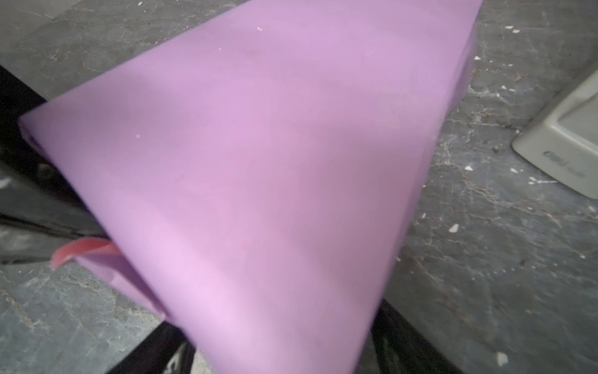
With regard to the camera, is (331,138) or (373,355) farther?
(373,355)

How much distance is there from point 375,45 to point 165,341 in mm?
144

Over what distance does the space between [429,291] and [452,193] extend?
0.064 meters

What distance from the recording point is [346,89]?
3.52 inches

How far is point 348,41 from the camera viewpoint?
0.346 feet

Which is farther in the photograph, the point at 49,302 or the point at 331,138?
the point at 49,302

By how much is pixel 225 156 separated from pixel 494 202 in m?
0.169

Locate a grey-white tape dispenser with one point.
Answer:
[566,145]

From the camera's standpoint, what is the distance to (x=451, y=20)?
109 millimetres

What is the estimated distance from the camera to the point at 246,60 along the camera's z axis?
101mm

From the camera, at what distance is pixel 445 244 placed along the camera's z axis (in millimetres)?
129

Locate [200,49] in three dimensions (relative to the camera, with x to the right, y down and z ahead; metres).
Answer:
(-0.043, -0.065, 0.105)

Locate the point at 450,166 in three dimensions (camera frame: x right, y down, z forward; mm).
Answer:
(117, -14, 149)

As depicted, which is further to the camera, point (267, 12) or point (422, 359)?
point (267, 12)

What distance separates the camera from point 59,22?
358 mm

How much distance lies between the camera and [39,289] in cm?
15.5

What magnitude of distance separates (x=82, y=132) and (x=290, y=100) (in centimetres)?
7.8

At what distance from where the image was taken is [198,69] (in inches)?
3.76
